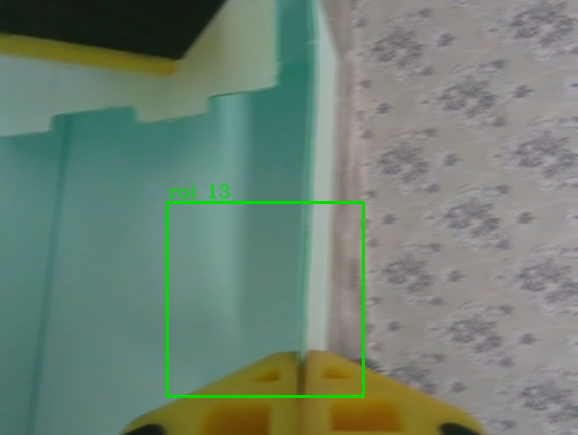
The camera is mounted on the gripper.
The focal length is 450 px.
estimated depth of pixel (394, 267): 47.4 cm
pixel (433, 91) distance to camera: 43.5 cm
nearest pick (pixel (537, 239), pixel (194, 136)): pixel (194, 136)
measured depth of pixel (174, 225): 13.8 cm
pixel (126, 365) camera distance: 13.5 cm
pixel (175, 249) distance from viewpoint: 13.8 cm
